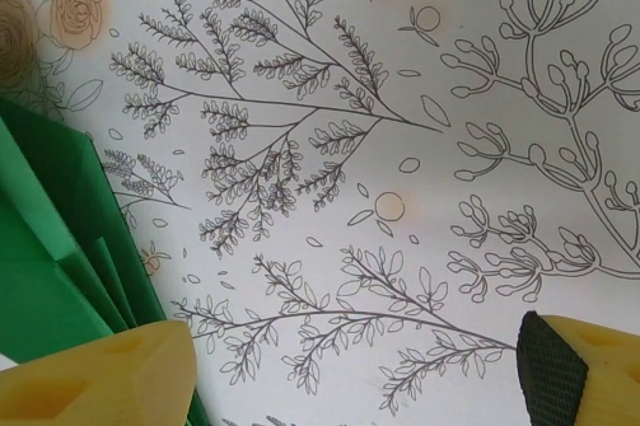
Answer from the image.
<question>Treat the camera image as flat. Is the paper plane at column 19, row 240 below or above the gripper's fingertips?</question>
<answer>Above.</answer>
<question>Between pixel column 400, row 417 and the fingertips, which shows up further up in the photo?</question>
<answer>The fingertips.</answer>
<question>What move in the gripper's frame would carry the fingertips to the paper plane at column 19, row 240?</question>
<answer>Left 11.1 cm, then down 2.4 cm, then forward 6.6 cm.</answer>
